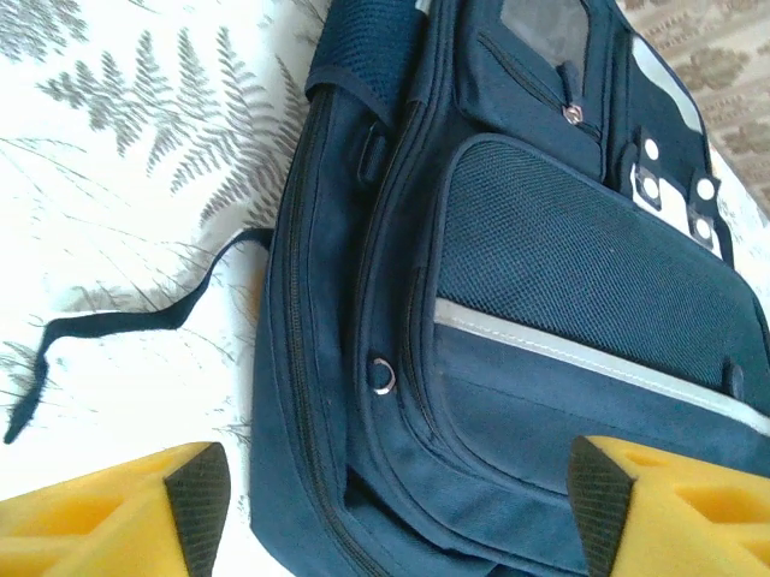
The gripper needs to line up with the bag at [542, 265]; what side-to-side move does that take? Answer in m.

right: 0.064 metres

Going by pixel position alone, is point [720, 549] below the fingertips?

yes

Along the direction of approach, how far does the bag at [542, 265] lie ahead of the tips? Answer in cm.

11.7 centimetres

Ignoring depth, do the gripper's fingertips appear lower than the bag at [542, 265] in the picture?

yes

